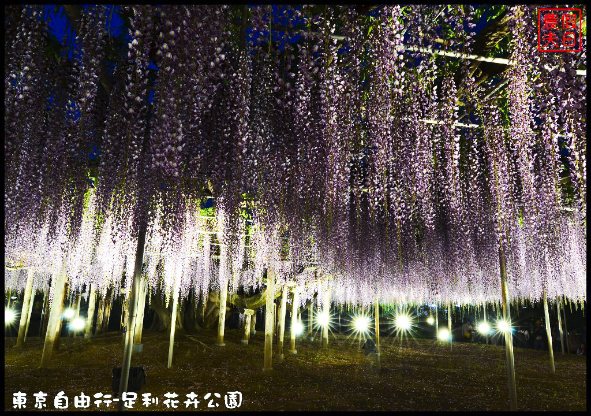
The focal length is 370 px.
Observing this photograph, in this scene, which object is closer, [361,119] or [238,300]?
[361,119]

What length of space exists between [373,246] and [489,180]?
3.13m

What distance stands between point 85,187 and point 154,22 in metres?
2.64

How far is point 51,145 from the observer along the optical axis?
3.96 metres

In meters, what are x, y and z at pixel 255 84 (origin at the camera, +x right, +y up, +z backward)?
(-0.39, 1.22, -3.63)

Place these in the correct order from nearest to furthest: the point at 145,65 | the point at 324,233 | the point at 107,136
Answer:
the point at 145,65
the point at 107,136
the point at 324,233

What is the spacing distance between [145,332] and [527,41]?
15.8 meters

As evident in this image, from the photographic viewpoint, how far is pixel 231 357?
10.5 meters

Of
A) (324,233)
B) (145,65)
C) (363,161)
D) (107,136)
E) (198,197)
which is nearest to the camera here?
(145,65)

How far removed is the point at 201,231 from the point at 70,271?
3.27 m

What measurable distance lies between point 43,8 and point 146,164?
1558 millimetres

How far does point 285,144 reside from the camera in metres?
3.85

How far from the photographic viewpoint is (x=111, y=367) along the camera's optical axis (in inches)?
347

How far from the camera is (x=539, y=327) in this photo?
16797 mm

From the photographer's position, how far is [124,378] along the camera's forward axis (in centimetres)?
432

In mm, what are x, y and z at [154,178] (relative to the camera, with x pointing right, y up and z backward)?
(-1501, 311, -3932)

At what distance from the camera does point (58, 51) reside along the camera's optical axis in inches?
139

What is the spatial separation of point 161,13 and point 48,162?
7.66 ft

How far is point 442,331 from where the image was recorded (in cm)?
1977

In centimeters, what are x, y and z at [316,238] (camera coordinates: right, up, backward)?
(50, -72, -880)

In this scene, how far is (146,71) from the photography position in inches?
128

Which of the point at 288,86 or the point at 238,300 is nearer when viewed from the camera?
the point at 288,86

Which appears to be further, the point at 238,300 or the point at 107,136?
the point at 238,300
